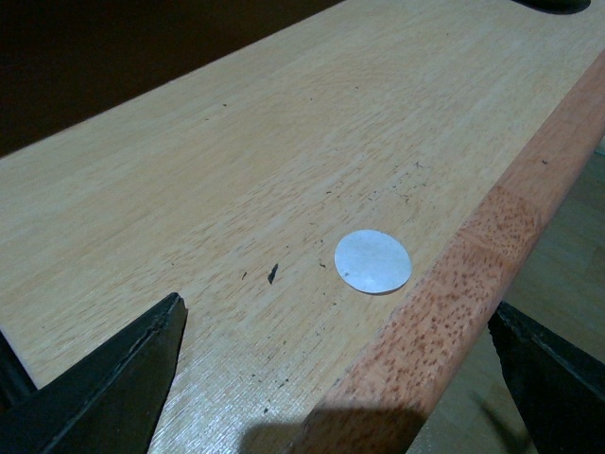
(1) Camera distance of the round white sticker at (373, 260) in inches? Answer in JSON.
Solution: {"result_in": 4.7}
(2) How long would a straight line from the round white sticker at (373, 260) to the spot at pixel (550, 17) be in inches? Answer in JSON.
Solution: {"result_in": 9.5}
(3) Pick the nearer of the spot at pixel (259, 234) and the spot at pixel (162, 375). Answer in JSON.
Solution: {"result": "spot at pixel (162, 375)"}
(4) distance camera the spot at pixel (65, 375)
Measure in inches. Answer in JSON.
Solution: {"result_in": 2.7}
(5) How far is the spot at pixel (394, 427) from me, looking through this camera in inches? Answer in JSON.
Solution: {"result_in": 3.4}
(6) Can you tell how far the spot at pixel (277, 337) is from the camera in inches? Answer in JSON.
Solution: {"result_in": 4.0}
